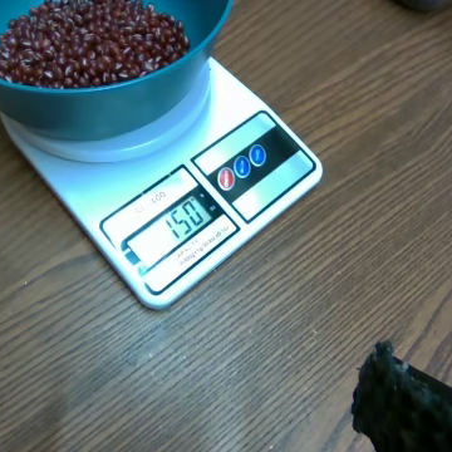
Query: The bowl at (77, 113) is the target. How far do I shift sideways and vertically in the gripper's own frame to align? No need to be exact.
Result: 5 cm left and 4 cm up.
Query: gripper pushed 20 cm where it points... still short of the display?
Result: No.
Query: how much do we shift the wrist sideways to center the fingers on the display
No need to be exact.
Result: 1 cm right.
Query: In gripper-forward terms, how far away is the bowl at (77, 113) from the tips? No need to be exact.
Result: 13 cm.
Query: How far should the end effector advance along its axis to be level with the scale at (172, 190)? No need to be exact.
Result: 17 cm.
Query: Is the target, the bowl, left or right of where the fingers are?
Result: Left.
